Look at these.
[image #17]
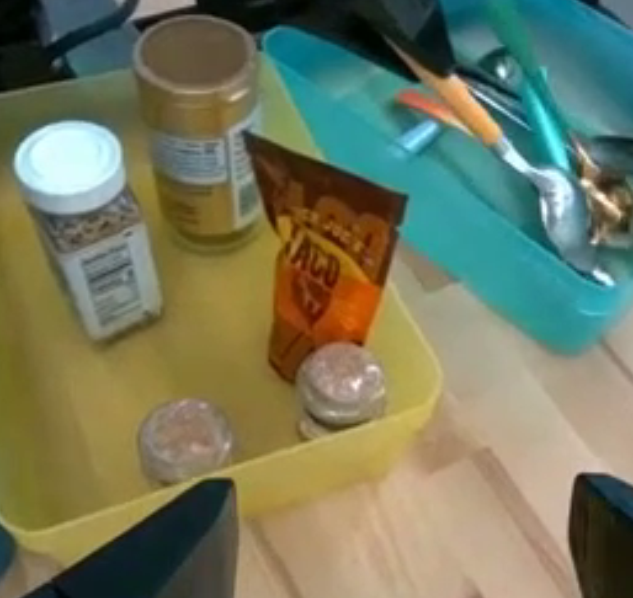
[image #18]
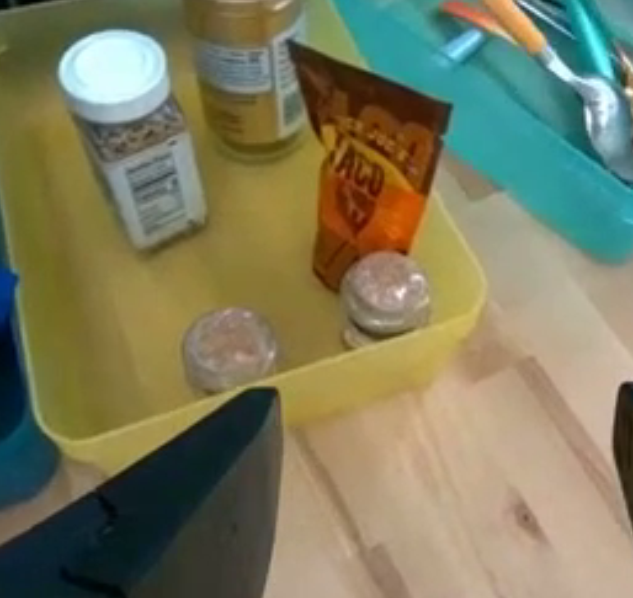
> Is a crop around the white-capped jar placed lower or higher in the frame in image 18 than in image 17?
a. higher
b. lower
a. higher
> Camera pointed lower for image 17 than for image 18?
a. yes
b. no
b. no
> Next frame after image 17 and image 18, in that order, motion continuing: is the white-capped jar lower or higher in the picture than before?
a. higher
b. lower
a. higher
